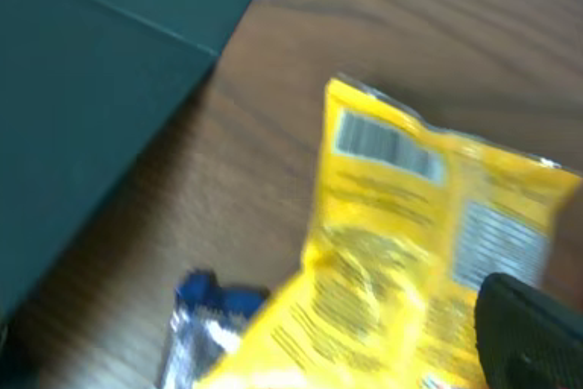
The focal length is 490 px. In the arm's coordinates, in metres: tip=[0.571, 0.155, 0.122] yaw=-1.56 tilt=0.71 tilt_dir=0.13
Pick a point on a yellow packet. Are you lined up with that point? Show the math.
Yellow packet: at (438, 204)
Spot straight below the gripper: (259, 290)
Offset right in the picture ~ 0.068 m
Offset up in the picture ~ 0.032 m
Picture right, in the arm's axes = (cos(yaw), sin(yaw)) = (cos(-1.56), sin(-1.56)) = (0.011, -1.000)
Picture up, in the arm's axes = (-sin(yaw), cos(yaw)) = (1.000, 0.011)
Move = offset right * picture right + offset up * picture up = 0.068 * (0.011, -1.000) + 0.032 * (1.000, 0.011) = (0.033, -0.068) m
New position = tip + move = (0.571, 0.155) + (0.033, -0.068) = (0.604, 0.087) m
Length of the move = sqrt(0.033**2 + (-0.068)**2) = 0.076 m
Lined up (within 0.02 m)? 0.076 >= 0.02, so no
